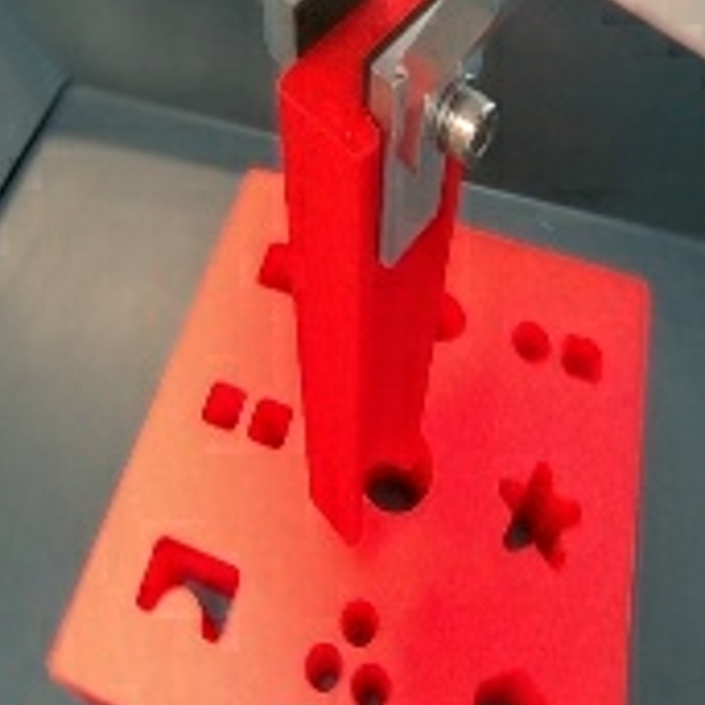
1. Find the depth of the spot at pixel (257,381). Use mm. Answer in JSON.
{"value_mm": 323}
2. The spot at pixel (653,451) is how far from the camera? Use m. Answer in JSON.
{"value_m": 0.362}
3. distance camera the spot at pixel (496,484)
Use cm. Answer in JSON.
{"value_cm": 30.1}
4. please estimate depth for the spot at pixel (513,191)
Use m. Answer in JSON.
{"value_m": 0.437}
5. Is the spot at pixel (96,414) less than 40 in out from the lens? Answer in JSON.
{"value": true}
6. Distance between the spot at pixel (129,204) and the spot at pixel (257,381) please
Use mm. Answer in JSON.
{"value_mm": 180}
